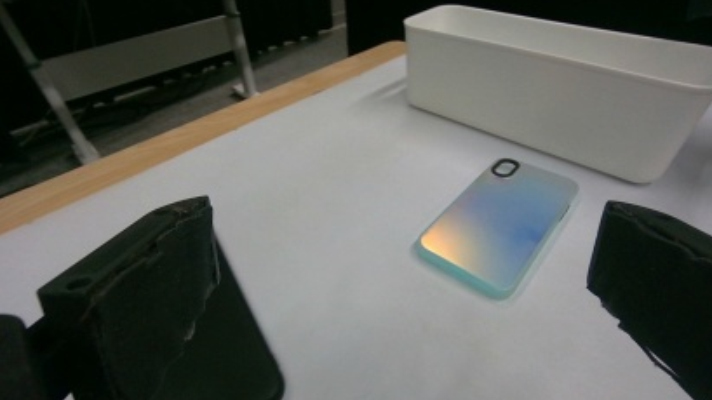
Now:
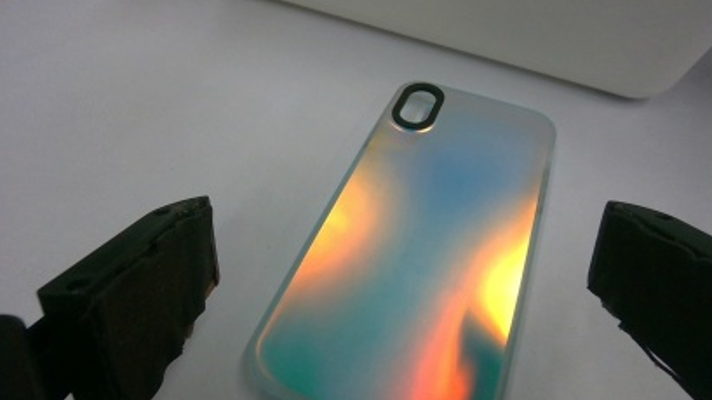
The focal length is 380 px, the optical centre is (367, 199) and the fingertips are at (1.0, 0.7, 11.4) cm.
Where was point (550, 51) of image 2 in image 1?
[583, 150]
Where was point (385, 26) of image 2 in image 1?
[492, 131]
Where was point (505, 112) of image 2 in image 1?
[553, 177]
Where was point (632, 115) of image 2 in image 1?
[637, 193]
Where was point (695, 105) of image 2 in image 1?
[681, 191]
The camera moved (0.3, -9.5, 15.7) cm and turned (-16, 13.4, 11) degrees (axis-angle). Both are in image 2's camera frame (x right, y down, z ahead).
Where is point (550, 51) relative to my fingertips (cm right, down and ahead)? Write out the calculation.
Match in image 1: (583, 150)
Lens distortion: small
Corrected for the turn = (583, 150) rotated by (16, -13.4, -11) degrees = (468, 13)
Disparity in x = 468 - 550 = -82 px
Pixels from centre = 468 - 367 = 101 px
Depth = (focal length * move right - pixels from centre * move ahead) / disparity = (380 * 0.3 - 101 * 15.7) / (-82) = (114 - 1585.7) / (-82) = -1471.7 / (-82) = 17.9 cm
Right of the camera ~ 8.8 cm
Down from the camera ~ -7.1 cm
Offset = (right, down, depth) - fingertips = (8.8, -7.1, 17.9) - (1.0, 0.7, 11.4) = (7.8, -7.8, 6.5) cm
Between the fingers? no
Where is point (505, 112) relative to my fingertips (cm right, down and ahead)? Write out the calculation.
Match in image 1: (553, 177)
Lens distortion: small
Corrected for the turn = (553, 177) rotated by (16, -13.4, -11) degrees = (444, 45)
Disparity in y = 45 - 112 = -67 px
Pixels from centre = 45 - 199 = -154 px
Depth = (focal length * move down - pixels from centre * move ahead) / disparity = (380 * (-9.5) - (-154) * 15.7) / (-67) = (-3610 - (-2417.8)) / (-67) = -1192.2 / (-67) = 17.8 cm
Right of the camera = (x - centre x) * depth / focal length = (505 - 367) * 17.8 / 380 = 6.5 cm
Down from the camera = (y - centre y) * depth / focal length = (112 - 199) * 17.8 / 380 = -4.1 cm
Offset = (right, down, depth) - fingertips = (6.5, -4.1, 17.8) - (1.0, 0.7, 11.4) = (5.5, -4.8, 6.4) cm
Between the fingers? no
